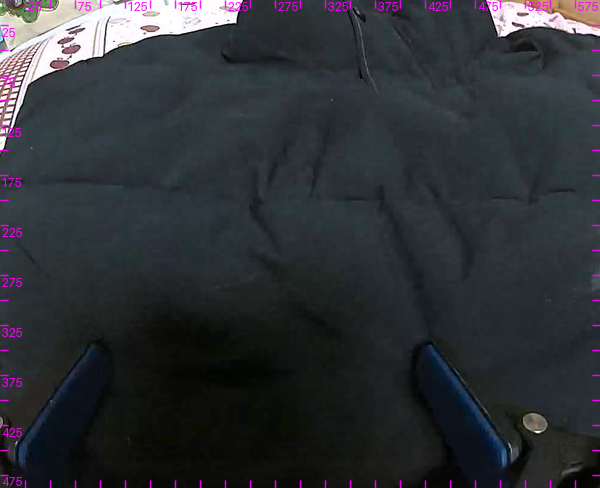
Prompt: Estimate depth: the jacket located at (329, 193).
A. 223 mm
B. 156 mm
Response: B

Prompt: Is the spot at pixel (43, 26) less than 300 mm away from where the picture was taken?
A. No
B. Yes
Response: A

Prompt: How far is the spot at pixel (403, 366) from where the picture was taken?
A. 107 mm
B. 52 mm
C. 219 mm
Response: A

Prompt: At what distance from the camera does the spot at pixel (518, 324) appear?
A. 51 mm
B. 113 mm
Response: B

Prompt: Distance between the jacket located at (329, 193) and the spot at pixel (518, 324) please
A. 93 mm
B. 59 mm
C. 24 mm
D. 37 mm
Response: A

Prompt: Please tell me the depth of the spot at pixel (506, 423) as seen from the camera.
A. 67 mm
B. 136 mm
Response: A

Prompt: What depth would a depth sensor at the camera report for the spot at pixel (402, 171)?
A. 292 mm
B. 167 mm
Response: B

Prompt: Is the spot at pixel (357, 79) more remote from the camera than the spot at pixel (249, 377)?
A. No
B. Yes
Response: B

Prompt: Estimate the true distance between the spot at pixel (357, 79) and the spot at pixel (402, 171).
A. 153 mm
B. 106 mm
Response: B

